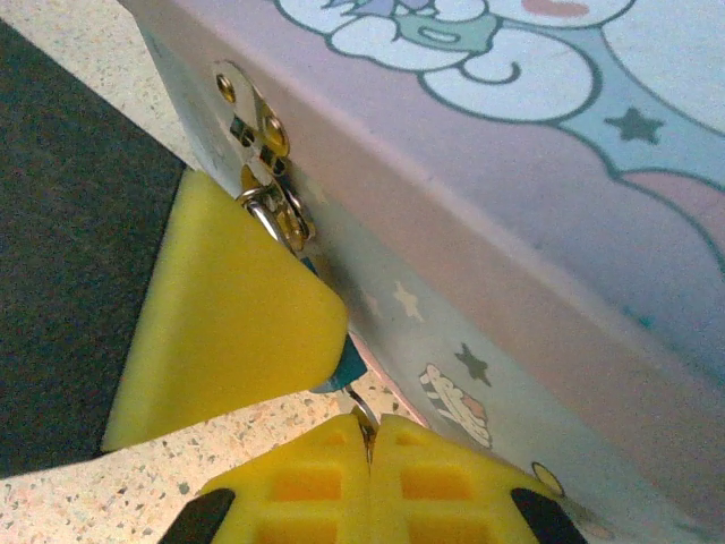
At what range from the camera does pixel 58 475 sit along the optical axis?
154 mm

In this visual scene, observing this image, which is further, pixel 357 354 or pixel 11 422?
pixel 357 354

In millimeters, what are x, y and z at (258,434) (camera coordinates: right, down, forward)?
(-34, 51, 144)

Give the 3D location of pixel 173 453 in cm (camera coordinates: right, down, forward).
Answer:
(-6.4, 6.0, 14.8)

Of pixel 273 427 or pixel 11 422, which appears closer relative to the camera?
pixel 11 422

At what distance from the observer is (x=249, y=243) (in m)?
0.061

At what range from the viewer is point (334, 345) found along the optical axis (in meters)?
0.078

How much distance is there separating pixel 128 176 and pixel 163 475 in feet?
0.420

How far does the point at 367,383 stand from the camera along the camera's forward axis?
14.3cm

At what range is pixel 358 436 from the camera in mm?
80

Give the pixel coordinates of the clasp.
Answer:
(252, 119)

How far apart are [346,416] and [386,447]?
0.016 metres

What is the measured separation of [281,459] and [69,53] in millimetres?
322

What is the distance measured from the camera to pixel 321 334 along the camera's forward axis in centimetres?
7.5

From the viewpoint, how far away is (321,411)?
0.142 m

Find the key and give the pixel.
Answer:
(359,404)

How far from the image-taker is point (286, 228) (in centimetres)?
8.4

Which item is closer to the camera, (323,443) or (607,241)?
(607,241)

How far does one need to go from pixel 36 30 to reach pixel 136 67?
0.118 metres
